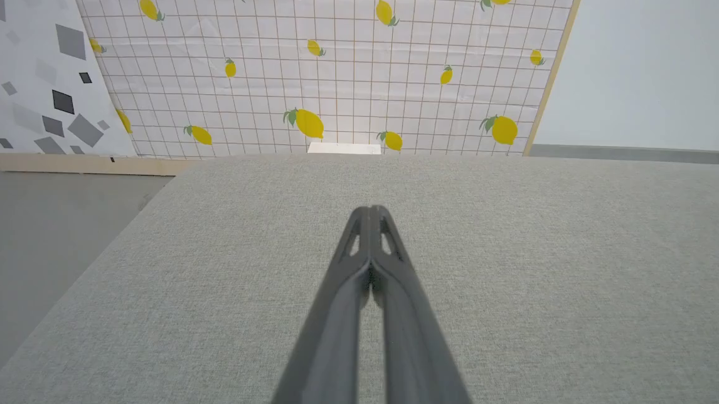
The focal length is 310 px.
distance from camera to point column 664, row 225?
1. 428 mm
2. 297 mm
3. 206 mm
2
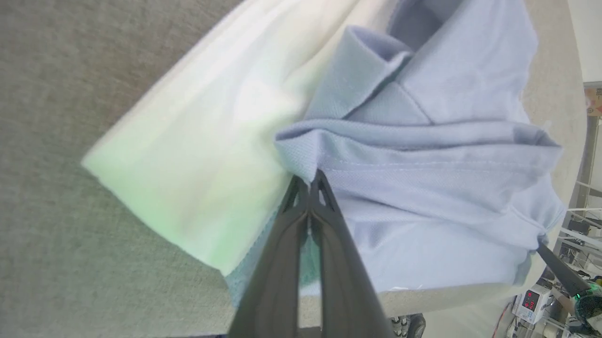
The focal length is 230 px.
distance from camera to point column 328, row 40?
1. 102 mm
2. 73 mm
1
